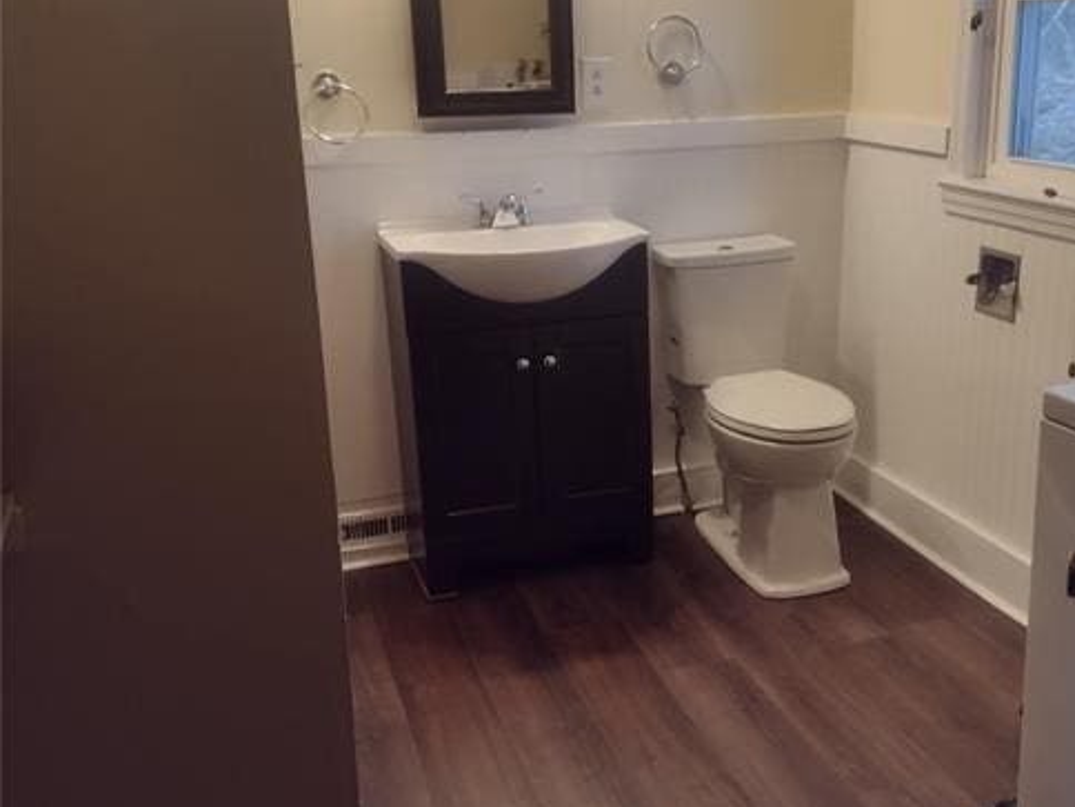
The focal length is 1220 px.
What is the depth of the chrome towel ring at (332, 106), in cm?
304.3
